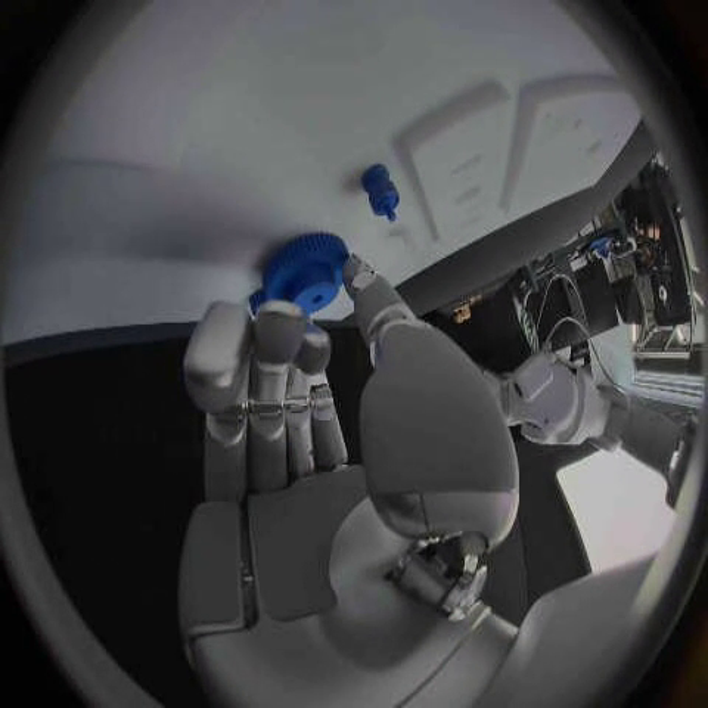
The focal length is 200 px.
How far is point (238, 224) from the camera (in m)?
0.08
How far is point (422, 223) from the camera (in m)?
0.13
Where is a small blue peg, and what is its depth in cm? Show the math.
Location: (382, 188)
Endpoints: (370, 167), (393, 220)
Size in the image = √((393 − 370)² + (220 − 167)²) = 58 px
Actual size ≈ 2.3 cm
Distance = focal length × actual size ÷ size in the image = 200 × 2.3 ÷ 58 = 7.9 cm
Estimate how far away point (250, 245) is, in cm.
9.5
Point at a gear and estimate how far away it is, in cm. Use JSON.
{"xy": [306, 278], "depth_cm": 11.5}
